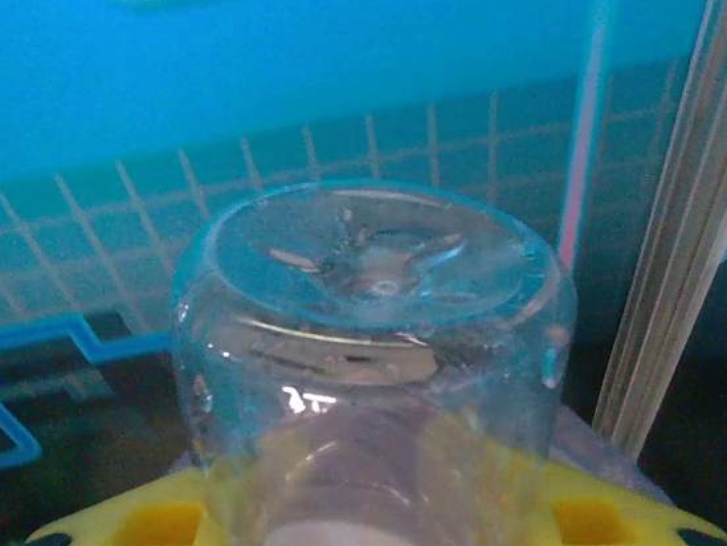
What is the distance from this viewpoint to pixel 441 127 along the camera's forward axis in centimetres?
31.6

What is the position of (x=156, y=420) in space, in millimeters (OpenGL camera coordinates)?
(-181, -130, -449)

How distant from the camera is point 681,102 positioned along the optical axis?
0.320 metres

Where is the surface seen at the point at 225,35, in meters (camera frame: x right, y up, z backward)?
(-0.072, 0.123, -0.270)

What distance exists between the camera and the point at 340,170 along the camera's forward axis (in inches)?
12.80

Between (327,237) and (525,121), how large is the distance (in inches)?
10.67

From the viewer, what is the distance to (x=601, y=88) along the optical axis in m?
0.311

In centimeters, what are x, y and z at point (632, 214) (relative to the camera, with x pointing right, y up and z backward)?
(19.4, 4.2, -37.3)

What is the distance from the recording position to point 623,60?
0.991 ft

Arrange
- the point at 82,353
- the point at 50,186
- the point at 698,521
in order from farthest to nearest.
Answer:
the point at 82,353 → the point at 50,186 → the point at 698,521

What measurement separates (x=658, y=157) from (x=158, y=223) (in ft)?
1.089

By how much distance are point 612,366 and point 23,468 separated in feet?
1.802

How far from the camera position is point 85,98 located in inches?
11.02

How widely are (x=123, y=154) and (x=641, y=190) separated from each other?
339 millimetres

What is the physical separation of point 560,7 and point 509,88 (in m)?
0.048

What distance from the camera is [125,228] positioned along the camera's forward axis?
33.1 centimetres

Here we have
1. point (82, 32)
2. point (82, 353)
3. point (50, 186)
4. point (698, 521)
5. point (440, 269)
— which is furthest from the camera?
point (82, 353)

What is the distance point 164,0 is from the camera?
257mm

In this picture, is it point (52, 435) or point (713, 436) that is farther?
point (52, 435)

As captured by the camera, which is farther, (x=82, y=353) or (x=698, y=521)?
(x=82, y=353)

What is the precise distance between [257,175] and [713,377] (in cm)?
36.9

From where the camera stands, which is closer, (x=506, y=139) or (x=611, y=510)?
(x=611, y=510)

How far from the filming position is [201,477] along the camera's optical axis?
7.7cm
